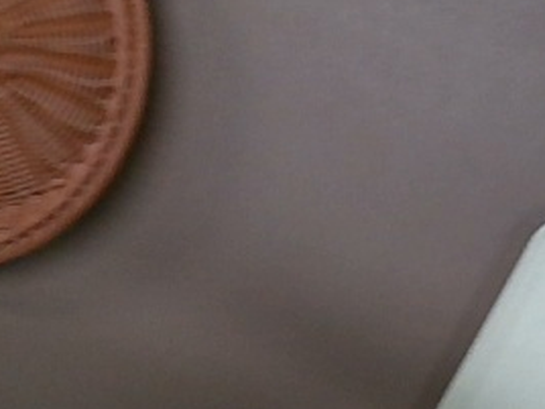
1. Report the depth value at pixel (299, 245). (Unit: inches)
21.4
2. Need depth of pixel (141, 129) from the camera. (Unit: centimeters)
55.9
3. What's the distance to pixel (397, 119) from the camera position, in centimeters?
52.6
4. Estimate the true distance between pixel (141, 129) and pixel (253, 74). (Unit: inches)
3.5
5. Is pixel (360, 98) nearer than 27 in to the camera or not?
yes
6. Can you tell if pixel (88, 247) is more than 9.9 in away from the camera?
yes
